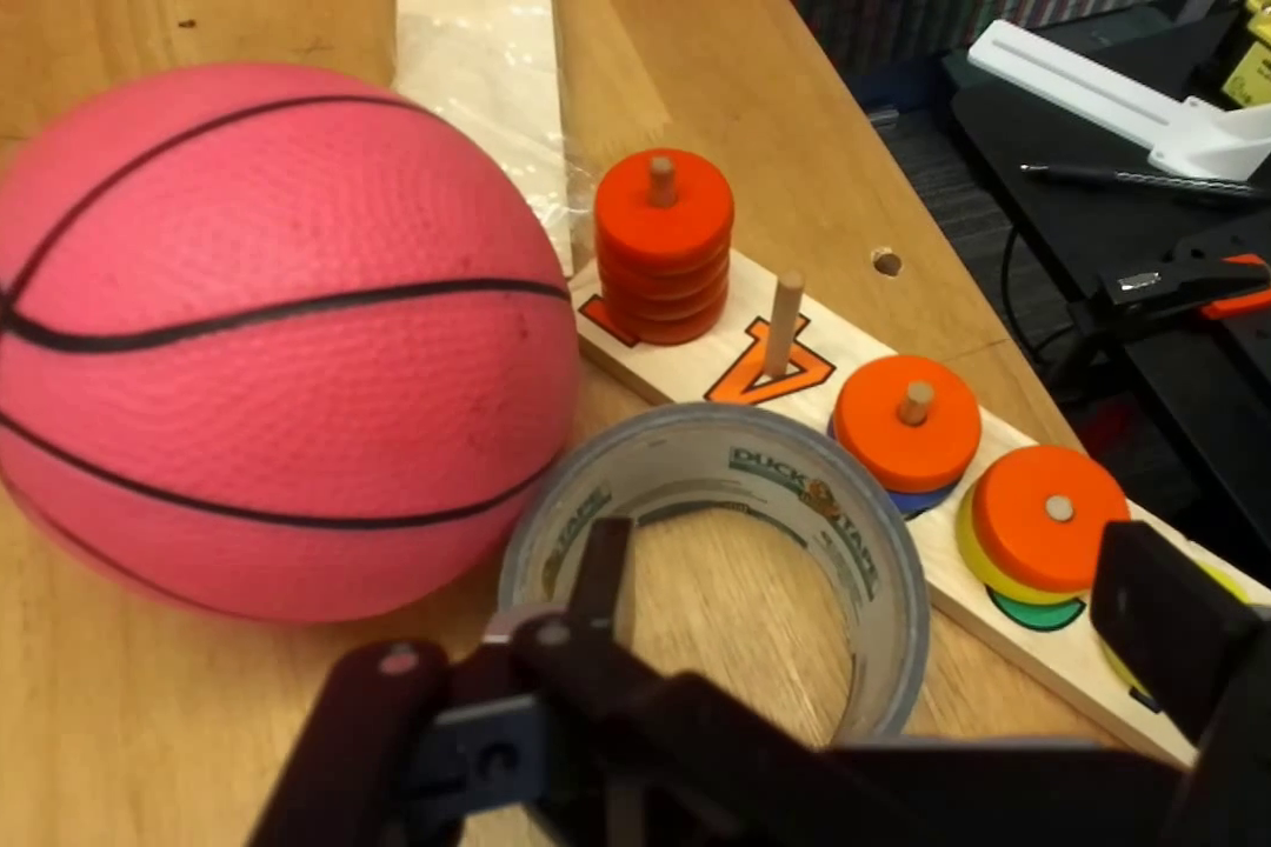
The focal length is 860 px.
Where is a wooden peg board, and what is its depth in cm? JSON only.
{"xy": [704, 368], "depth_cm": 24.7}
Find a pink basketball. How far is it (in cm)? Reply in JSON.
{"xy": [264, 321], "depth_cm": 13.4}
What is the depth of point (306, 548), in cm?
15.0
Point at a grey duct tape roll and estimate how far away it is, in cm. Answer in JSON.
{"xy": [693, 457], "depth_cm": 21.2}
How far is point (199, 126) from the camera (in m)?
0.140
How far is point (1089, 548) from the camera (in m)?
0.202
